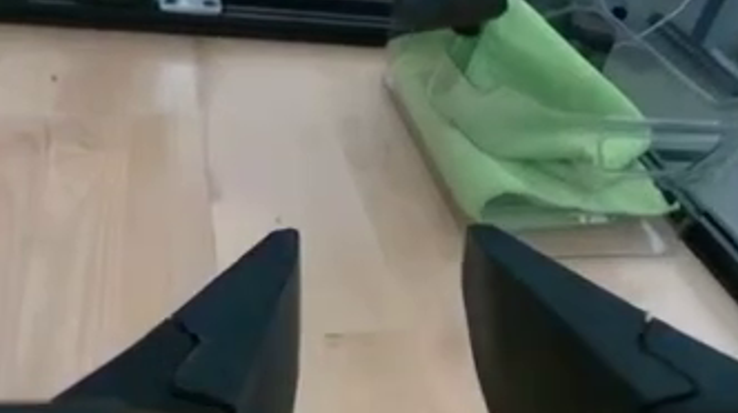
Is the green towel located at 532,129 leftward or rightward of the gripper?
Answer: right
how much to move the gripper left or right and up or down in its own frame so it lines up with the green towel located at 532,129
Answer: right 0.119m and down 0.090m
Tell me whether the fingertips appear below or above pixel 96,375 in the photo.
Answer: above
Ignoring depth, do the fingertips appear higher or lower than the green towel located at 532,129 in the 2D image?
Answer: lower
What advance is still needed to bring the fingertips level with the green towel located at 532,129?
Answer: approximately 0.301m
